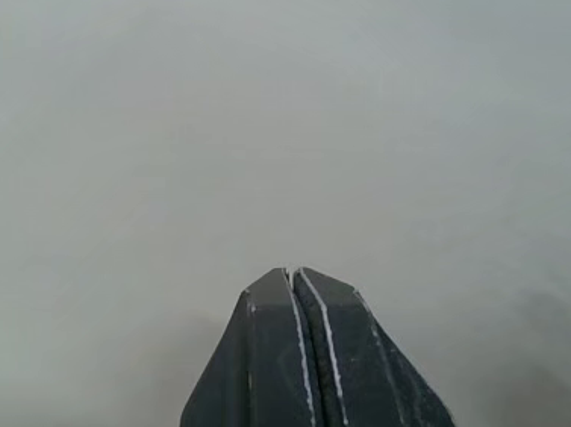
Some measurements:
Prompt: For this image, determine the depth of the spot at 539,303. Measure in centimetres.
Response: 12.2

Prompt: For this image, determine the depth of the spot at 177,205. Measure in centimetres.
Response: 13.0

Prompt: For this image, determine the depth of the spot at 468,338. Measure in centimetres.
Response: 11.5

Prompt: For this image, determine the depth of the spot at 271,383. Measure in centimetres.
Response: 6.4

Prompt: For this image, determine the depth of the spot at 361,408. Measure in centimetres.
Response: 6.2

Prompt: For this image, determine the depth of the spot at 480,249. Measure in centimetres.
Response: 13.2

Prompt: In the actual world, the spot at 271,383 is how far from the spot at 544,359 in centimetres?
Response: 7.1

